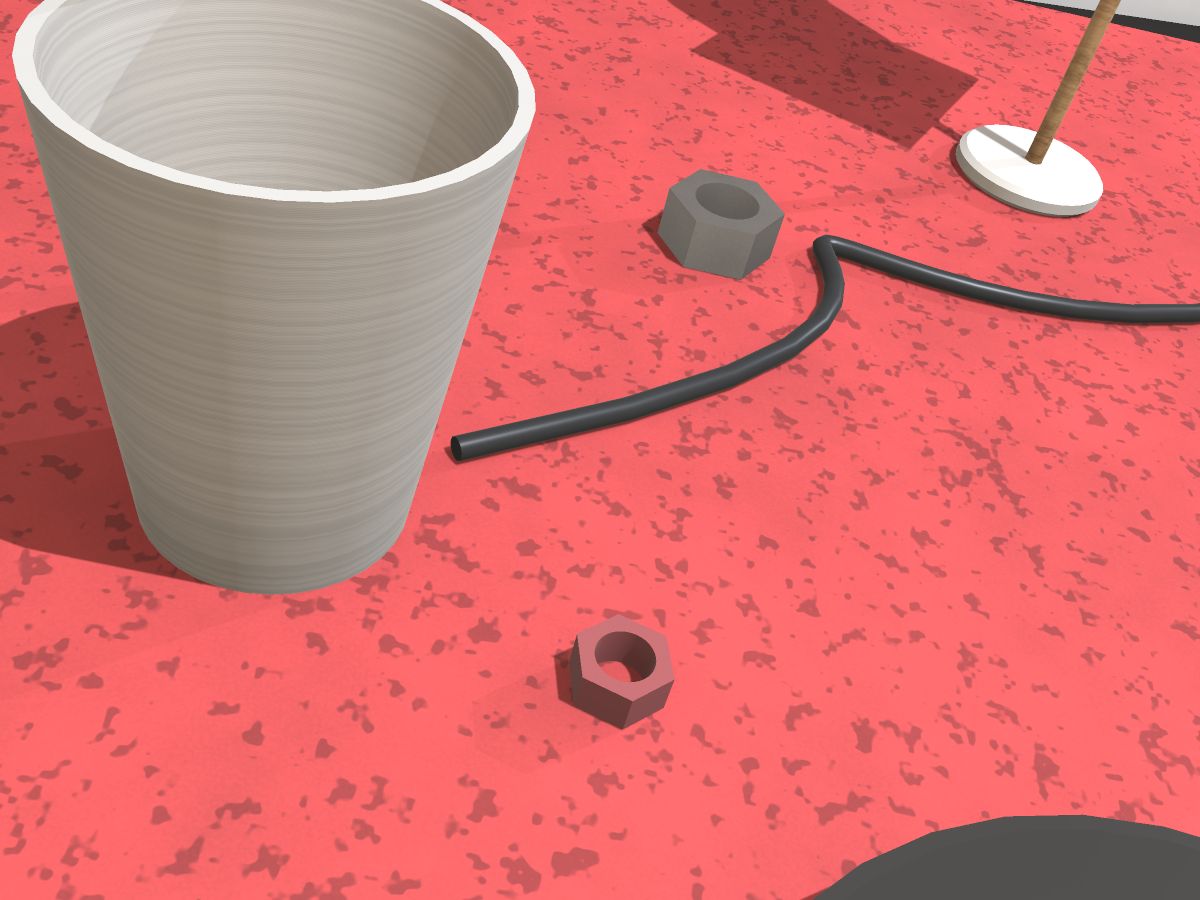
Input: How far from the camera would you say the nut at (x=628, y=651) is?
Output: Estimated at 26.4 centimetres.
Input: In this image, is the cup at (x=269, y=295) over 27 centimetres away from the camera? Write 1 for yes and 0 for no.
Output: 0
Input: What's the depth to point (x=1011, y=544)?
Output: Maybe 31.9 centimetres.
